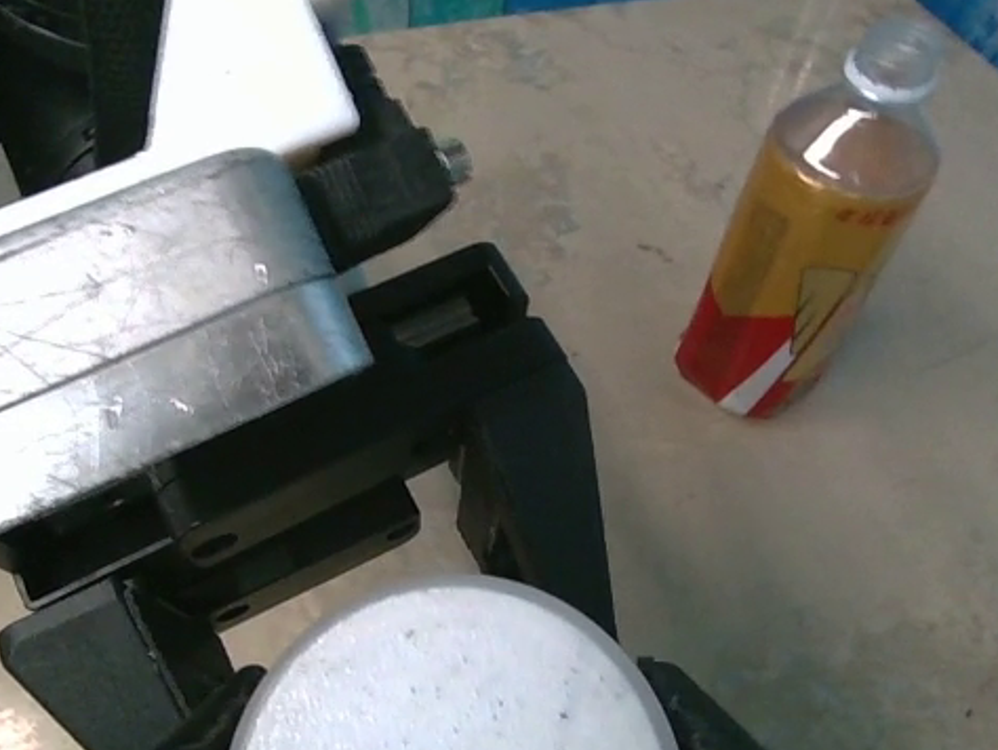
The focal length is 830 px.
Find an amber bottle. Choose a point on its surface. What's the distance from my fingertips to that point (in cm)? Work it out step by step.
Where the fingertips would meet: at (457, 708), depth: about 9.6 cm
Amber bottle: at (803, 243), depth: about 32.2 cm
Forward = object depth - fingertip depth = 32.2 - 9.6 = 22.6 cm
Right of the fingertips: about 13.9 cm
Down from the fingertips: about -10.5 cm
Distance = sqrt(forward^2 + right^2 + down^2) = sqrt(22.6^2 + 13.9^2 + (-10.5)^2) = 28.5 cm
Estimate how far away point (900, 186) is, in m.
0.302
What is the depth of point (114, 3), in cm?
13.0
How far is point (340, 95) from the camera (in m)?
0.083
